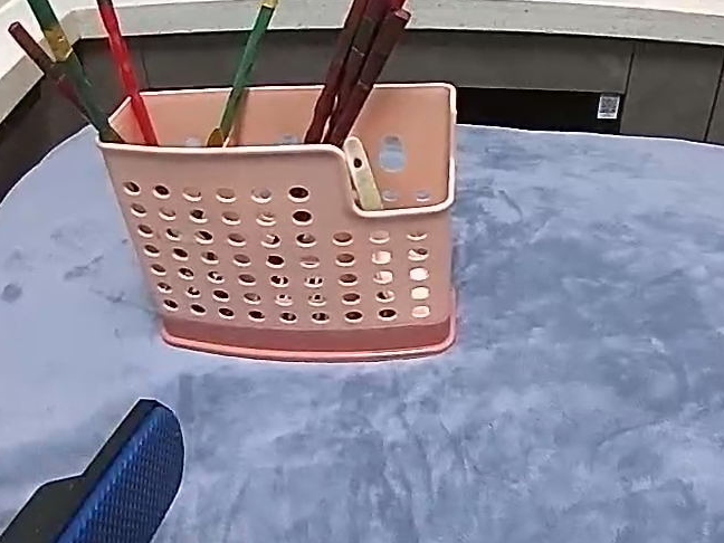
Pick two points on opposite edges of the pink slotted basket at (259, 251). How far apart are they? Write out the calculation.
Actual size ≈ 15.9 cm
Edges: (277, 87), (282, 359)
Size in pixels = sqrt((282 - 277)^2 + (359 - 87)^2) = 272 px
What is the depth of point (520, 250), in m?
0.47
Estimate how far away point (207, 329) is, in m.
0.39
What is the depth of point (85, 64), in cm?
76.2
